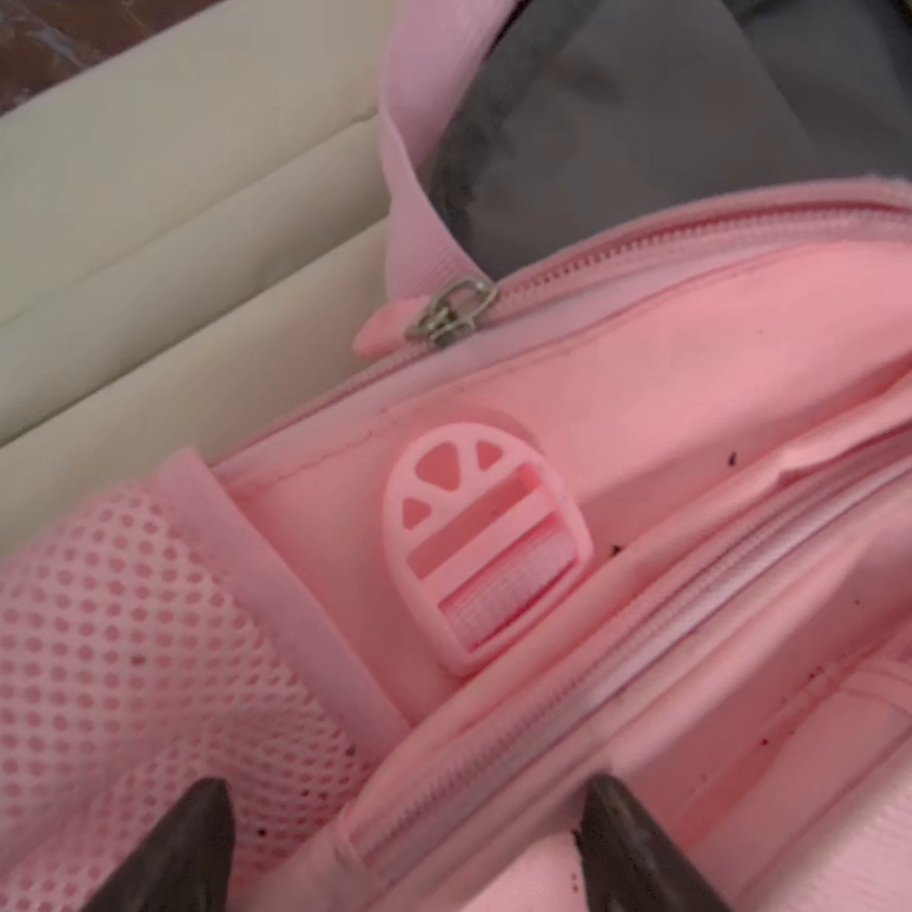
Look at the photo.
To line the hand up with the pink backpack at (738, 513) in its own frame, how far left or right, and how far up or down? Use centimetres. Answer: Right by 5.8 centimetres; up by 4.1 centimetres
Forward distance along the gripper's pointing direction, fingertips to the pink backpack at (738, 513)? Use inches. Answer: 0.9 inches
